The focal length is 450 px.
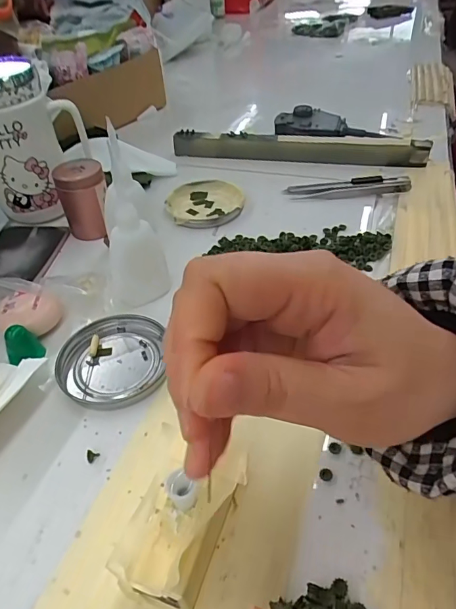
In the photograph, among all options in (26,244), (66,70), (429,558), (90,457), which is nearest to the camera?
(429,558)

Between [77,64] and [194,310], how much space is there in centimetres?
53.3

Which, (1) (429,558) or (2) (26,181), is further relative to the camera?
(2) (26,181)

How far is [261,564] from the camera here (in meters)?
0.220

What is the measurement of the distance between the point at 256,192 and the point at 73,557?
37.1cm

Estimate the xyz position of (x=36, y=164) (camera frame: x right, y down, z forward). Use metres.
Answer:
(-0.181, -0.132, 0.421)

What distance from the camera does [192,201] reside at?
47.6 cm

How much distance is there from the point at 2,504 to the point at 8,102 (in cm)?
33.1

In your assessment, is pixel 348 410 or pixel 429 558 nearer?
pixel 348 410

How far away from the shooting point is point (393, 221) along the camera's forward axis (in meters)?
0.427

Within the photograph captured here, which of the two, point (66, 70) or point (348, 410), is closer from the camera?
point (348, 410)

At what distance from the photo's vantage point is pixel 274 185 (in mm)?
492

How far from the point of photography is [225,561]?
221 mm

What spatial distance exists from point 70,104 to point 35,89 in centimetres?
3.2

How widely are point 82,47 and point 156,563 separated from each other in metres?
0.572

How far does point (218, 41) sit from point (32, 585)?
3.311 ft

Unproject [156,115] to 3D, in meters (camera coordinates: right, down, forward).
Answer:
(-0.107, -0.283, 0.667)

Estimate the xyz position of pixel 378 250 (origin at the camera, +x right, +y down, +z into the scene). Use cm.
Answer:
(13.1, -4.7, 38.8)

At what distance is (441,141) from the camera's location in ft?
1.792

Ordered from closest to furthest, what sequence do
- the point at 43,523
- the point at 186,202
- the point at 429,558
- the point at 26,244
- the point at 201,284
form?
the point at 201,284
the point at 429,558
the point at 43,523
the point at 26,244
the point at 186,202

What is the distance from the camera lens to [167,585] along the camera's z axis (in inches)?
7.30

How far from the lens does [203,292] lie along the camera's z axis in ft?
0.449

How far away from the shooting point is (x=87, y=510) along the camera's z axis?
24.3cm
